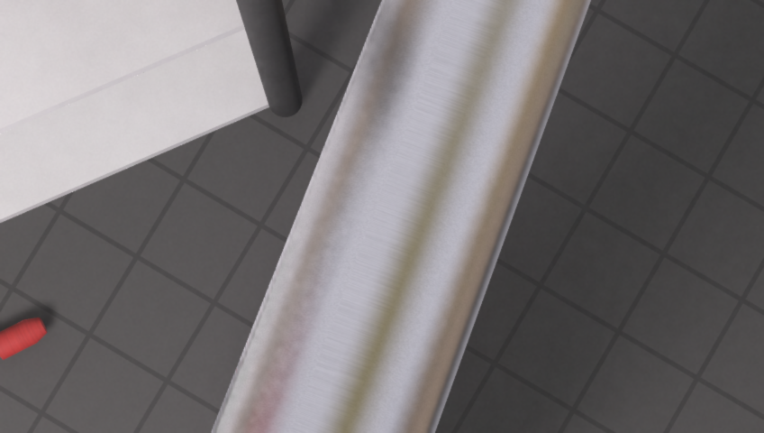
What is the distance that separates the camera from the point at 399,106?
2.231ft

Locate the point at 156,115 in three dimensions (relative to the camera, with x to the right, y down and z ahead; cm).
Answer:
(-11.2, -5.0, 103.0)

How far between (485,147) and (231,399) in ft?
0.38

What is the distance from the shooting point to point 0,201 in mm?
1025

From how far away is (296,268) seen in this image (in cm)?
67.2

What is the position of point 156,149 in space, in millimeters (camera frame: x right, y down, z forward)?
(-112, -33, 1028)

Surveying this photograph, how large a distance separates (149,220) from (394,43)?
36.7 cm

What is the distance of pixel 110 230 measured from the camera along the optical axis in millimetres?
1033

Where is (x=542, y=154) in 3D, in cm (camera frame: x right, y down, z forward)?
(8.1, -3.1, 103.8)

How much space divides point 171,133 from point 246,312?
0.317ft

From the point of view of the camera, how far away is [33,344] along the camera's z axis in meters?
1.02

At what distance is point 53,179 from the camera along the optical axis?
3.367 feet

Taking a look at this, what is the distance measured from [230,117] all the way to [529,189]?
15.4cm

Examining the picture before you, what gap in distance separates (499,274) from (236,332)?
134 mm

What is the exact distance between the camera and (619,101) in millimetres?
1041

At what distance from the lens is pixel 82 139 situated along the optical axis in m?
1.03

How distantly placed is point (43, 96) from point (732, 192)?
0.37 m

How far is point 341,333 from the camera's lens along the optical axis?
65.4cm
